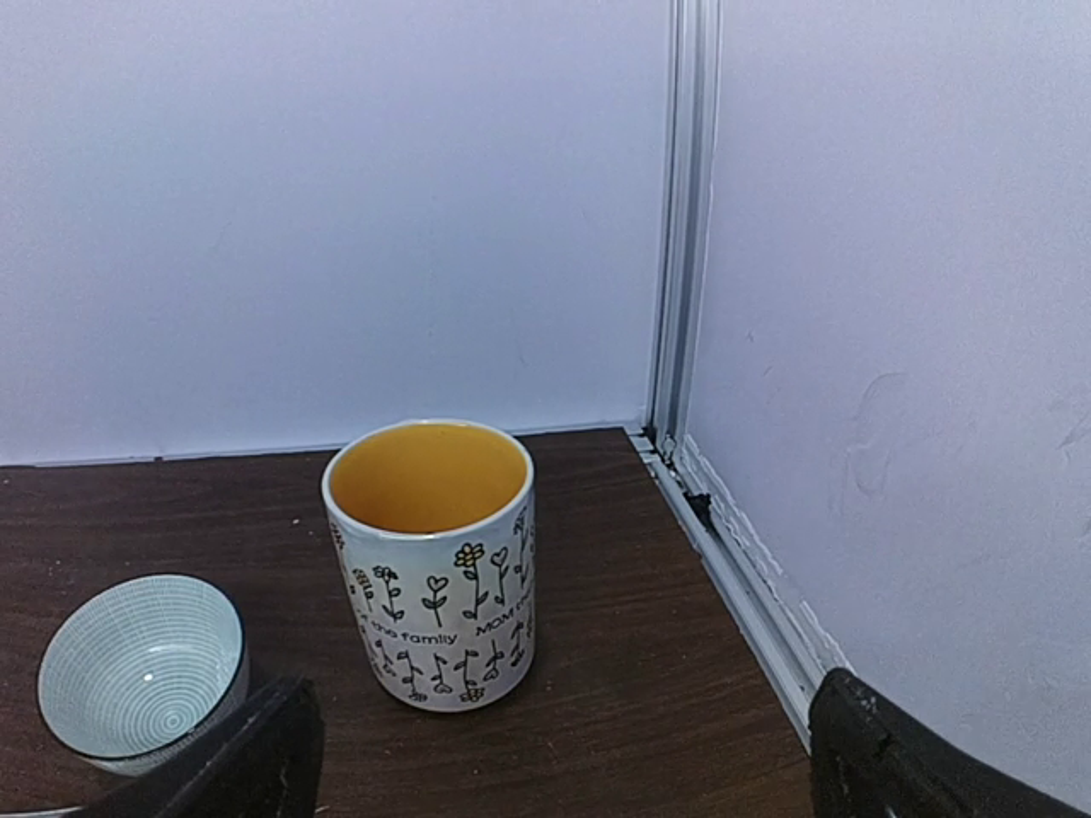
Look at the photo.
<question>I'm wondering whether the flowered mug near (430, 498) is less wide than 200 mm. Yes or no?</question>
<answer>yes</answer>
